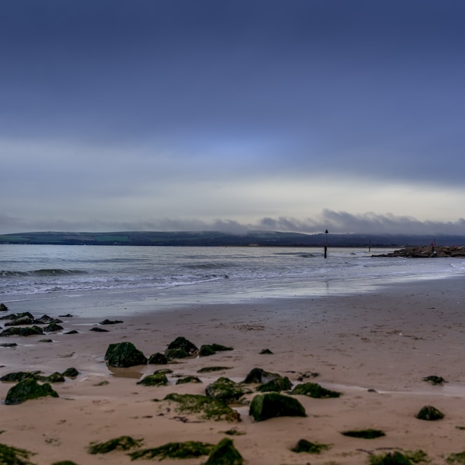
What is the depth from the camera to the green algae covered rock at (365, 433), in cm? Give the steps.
Edges: (341, 433), (385, 434)
Real size across the view ≈ 39.1 cm
Size in the image = √((385 − 341)² + (434 − 433)²) = 44 px
Focal length ≈ 480 px
Depth = focal length × real size ÷ size in the image = 480 × 39.1 ÷ 44 = 426.5 cm
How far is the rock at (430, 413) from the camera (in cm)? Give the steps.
Edges: (416, 414), (444, 416)
Real size across the view ≈ 27.9 cm
Size in the image = √((444 − 416)² + (416 − 414)²) = 28 px
Depth = focal length × real size ÷ size in the image = 480 × 27.9 ÷ 28 = 478.3 cm
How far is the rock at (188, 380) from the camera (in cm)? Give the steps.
Edges: (175, 382), (201, 380)
Real size across the view ≈ 35.2 cm
Size in the image = √((201 − 175)² + (382 − 380)²) = 26 px
Depth = focal length × real size ÷ size in the image = 480 × 35.2 ÷ 26 = 649.8 cm
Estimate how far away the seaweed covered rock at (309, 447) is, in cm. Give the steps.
Edges: (291, 447), (328, 448)
Real size across the view ≈ 29.7 cm
Size in the image = √((328 − 291)² + (448 − 447)²) = 37 px
Depth = focal length × real size ÷ size in the image = 480 × 29.7 ÷ 37 = 385.3 cm
